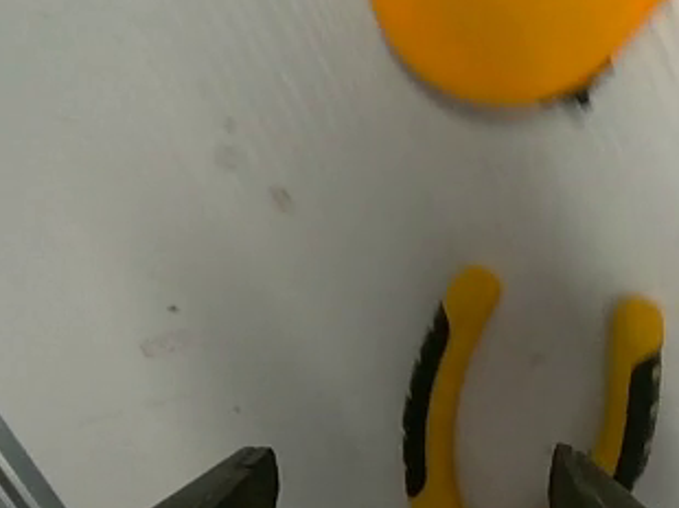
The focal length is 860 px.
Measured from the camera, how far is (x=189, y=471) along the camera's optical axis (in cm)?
23.8

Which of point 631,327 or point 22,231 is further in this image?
point 22,231

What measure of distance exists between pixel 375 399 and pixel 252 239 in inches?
1.95

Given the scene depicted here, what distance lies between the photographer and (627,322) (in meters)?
0.18

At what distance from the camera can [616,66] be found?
0.594ft

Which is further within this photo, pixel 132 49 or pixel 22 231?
pixel 22 231

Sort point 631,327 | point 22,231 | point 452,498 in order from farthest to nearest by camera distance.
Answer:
point 22,231, point 452,498, point 631,327

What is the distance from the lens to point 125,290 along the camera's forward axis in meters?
0.23

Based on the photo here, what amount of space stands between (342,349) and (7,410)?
102 mm

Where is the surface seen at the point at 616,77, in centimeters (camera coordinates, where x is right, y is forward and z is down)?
(5.8, 18.2, -3.7)

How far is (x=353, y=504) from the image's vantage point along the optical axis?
22.5 centimetres

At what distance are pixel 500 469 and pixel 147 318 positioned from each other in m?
0.10

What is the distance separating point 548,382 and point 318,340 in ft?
0.19

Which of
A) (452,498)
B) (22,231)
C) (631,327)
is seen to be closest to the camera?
(631,327)

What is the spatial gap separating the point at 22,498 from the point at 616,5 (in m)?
0.21

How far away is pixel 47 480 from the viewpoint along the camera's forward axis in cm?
25.2

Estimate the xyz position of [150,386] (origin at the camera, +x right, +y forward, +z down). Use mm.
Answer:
(-50, 234, 36)

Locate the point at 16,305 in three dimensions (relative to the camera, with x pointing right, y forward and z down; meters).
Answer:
(-0.085, 0.239, 0.014)

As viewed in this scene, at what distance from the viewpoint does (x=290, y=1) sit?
0.650 feet

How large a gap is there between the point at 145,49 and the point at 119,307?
65 mm

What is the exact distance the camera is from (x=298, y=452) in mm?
226

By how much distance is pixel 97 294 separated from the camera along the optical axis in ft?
0.76

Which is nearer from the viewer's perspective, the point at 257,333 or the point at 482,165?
the point at 482,165
